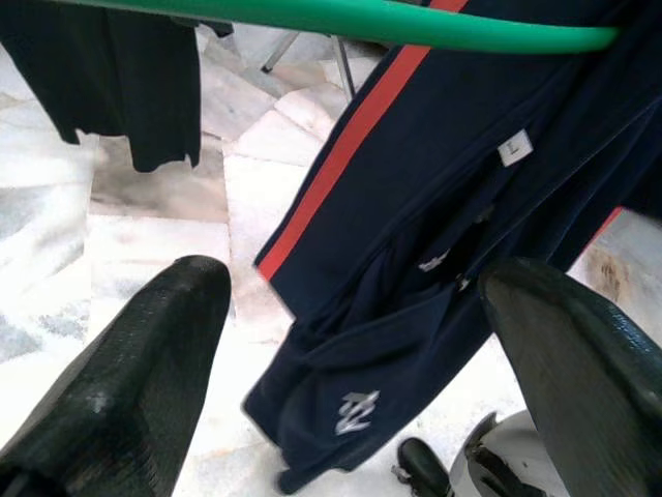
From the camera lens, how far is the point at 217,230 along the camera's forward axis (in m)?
0.94

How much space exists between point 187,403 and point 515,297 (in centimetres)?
6.8

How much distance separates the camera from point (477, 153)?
16.3 cm

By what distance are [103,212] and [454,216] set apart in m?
0.93

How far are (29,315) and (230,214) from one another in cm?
43.1

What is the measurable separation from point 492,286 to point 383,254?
4.36 inches

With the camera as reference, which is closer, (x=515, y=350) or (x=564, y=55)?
(x=515, y=350)

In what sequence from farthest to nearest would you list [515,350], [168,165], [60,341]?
[168,165], [60,341], [515,350]

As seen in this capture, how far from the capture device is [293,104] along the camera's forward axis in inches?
47.78

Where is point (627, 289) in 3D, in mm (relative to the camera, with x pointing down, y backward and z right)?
(100, -1034, 722)

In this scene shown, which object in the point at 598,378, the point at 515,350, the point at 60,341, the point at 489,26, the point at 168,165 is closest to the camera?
the point at 598,378

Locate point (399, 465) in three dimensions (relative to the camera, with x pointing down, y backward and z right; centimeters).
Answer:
(38.6, -74.5, 11.4)

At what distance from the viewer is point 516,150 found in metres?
0.16

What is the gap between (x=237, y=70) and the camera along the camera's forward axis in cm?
124.7

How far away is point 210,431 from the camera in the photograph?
0.72 meters

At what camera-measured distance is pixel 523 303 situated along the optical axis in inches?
3.36

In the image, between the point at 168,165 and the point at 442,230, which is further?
the point at 168,165

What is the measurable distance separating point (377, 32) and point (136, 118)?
0.80 metres

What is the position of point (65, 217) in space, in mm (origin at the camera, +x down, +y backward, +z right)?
(-67, -895, -582)

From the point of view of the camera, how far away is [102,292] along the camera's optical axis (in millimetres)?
824

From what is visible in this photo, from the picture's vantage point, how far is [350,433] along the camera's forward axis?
30.3 cm

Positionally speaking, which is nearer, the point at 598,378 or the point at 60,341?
the point at 598,378

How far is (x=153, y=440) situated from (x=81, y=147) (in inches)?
44.69
